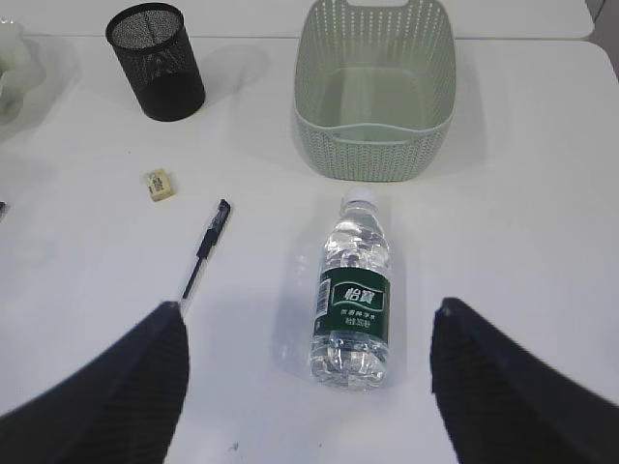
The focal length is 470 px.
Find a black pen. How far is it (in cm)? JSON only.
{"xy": [214, 231], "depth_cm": 46.8}
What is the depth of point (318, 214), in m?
0.481
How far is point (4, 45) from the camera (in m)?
0.617
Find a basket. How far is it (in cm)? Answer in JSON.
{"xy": [374, 79], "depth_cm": 57.9}
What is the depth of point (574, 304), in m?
0.413
